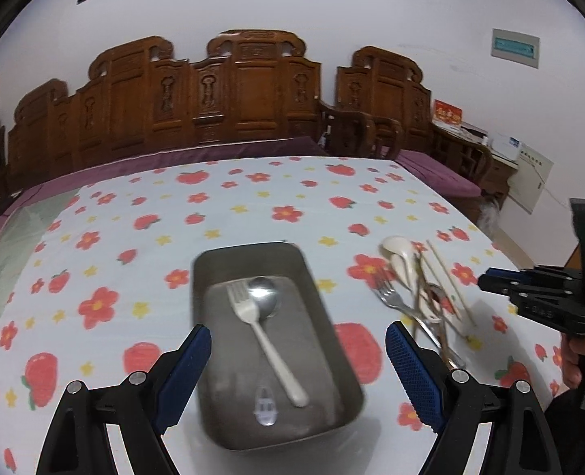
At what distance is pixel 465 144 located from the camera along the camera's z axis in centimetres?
112.8

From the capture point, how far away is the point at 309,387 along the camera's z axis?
0.20m

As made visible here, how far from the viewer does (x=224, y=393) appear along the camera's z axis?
189 mm

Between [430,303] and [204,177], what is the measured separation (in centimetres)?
53.1

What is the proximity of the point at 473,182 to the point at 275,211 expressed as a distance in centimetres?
126.8

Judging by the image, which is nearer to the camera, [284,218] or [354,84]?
[284,218]

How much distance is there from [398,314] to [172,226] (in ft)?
1.23

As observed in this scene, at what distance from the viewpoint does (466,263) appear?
1.226ft

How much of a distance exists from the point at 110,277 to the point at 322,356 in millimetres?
310

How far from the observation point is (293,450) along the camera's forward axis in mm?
153

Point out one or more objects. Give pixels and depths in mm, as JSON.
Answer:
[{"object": "shiny steel spoon", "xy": [264, 297], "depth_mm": 265}, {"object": "rectangular grey metal tray", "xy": [319, 308], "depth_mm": 234}, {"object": "white plastic fork", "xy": [258, 328], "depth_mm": 245}]

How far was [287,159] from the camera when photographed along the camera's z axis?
26.90 inches

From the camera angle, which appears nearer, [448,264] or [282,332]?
[282,332]

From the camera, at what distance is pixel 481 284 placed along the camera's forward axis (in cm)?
20.9

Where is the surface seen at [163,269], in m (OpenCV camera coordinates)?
(-0.181, 0.041, 0.314)

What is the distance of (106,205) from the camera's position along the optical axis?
0.45 m

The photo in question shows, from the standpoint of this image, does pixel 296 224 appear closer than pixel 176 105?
Yes

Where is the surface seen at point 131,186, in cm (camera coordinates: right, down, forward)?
(-40.4, -13.8, 52.5)
